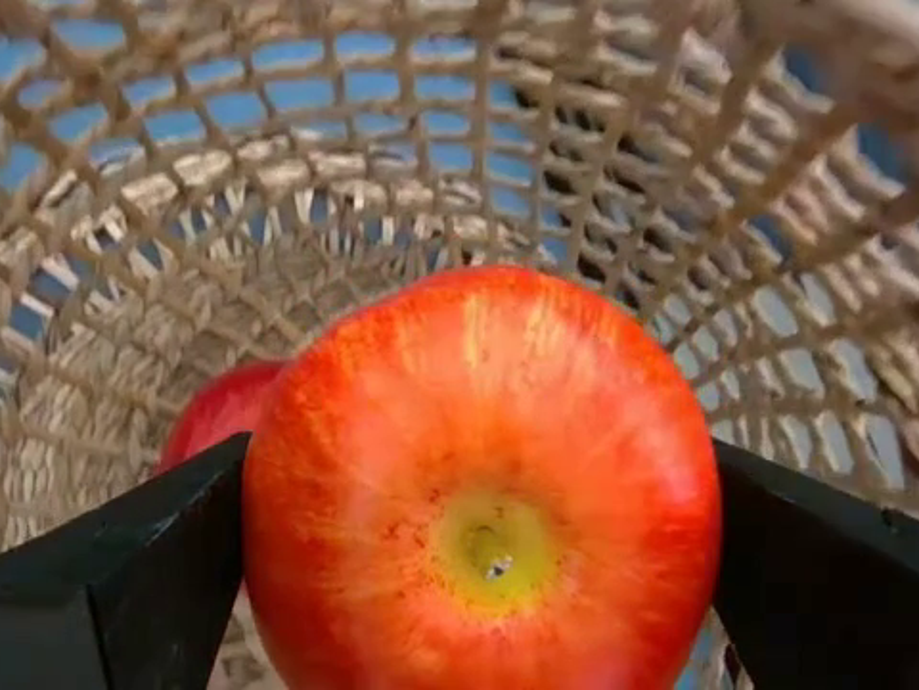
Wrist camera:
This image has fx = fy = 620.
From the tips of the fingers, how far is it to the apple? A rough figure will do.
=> 32 millimeters
